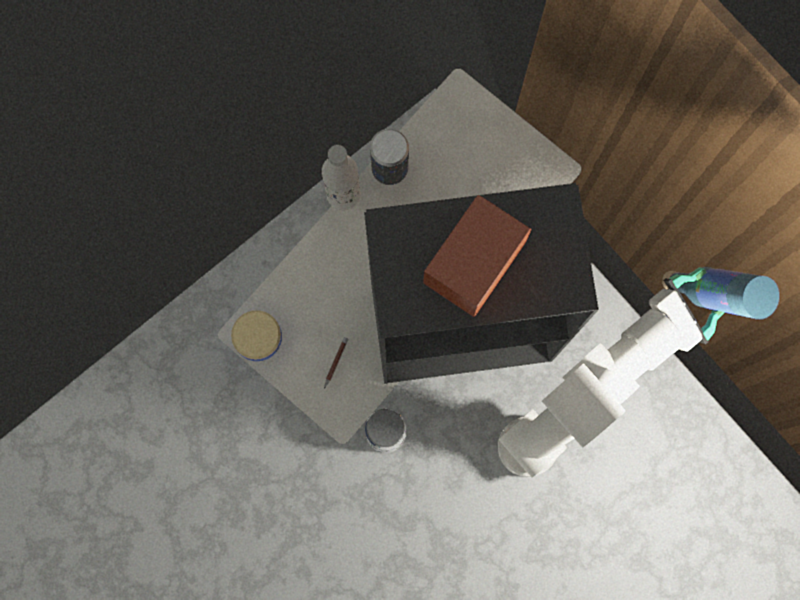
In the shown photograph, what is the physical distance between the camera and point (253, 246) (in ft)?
7.040

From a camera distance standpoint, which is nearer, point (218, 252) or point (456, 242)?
point (456, 242)

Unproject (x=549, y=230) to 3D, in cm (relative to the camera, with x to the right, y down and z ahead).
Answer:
(20.1, -9.4, 163.7)

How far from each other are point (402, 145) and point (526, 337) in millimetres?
417

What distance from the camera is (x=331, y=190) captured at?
2.046 m

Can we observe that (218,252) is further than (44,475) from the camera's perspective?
Yes

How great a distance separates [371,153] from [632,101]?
549 mm

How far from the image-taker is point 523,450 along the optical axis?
76.45 inches

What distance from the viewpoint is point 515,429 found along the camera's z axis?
1.960 m

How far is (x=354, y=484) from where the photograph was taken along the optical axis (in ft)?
6.783

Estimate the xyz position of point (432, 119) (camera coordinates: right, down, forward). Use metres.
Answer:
(0.058, -0.325, 2.189)

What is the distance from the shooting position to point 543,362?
6.891 ft

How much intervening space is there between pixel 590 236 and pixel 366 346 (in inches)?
41.77

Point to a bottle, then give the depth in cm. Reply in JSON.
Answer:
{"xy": [731, 292], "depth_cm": 171.7}

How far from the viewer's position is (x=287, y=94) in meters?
3.067

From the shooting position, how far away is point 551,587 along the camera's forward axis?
6.680 feet

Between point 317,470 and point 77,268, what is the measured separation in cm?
117.6

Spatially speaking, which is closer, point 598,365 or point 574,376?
point 574,376
